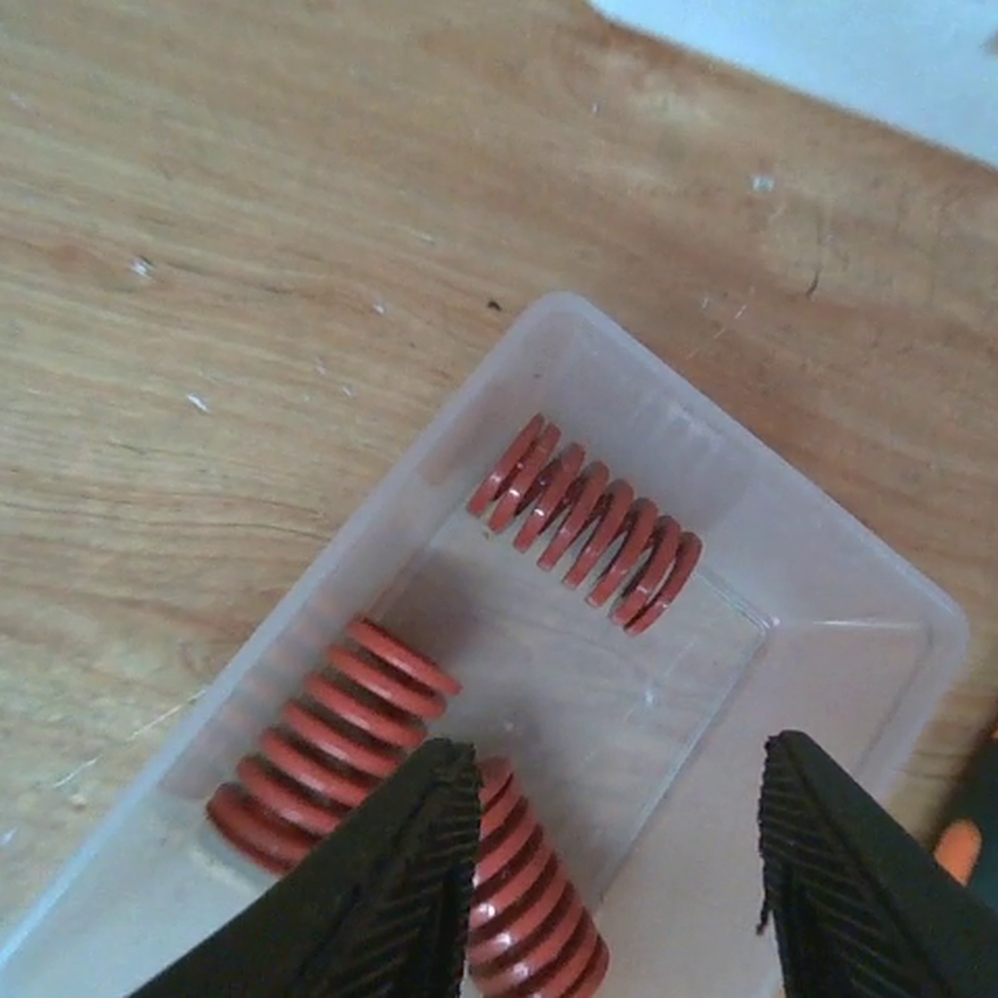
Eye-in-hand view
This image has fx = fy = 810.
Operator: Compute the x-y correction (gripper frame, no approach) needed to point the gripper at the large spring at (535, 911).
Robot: 0.7 inches to the left and 3.3 inches down
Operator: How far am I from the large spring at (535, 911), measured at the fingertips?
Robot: 3.7 inches
